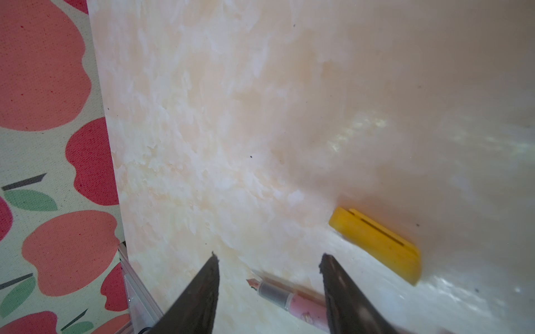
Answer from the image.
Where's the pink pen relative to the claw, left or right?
right
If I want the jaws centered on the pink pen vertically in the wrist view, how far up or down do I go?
2 inches down
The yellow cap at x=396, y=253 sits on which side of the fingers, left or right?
right
